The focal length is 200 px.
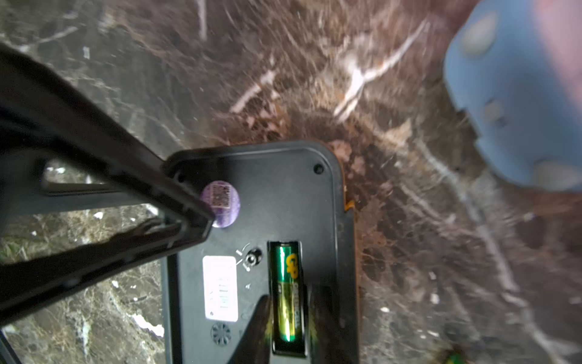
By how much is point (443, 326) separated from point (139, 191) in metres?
0.17

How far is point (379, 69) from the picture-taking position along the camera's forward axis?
0.12 meters

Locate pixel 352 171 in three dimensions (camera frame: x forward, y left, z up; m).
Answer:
(0.129, -0.041, 0.009)

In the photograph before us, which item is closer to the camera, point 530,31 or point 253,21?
point 530,31

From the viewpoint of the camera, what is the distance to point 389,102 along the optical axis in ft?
0.41

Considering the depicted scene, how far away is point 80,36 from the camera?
17.1cm

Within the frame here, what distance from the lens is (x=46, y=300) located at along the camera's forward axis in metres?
0.06

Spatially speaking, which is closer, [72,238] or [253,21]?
[253,21]

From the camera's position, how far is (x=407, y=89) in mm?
122

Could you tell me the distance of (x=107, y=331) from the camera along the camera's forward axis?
6.77 inches

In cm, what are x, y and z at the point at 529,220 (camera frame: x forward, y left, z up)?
(11.1, -13.2, -1.7)

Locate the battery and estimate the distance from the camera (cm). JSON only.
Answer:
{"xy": [287, 293], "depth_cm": 10.2}

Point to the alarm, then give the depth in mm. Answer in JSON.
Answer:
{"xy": [284, 194], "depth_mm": 101}

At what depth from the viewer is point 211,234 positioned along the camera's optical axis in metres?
0.11

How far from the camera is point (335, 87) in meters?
0.13

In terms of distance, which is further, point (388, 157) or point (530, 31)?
point (388, 157)

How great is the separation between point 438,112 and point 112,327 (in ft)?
0.93

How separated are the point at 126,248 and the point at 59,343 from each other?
8.38 inches

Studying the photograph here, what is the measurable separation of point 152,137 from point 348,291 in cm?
16.8
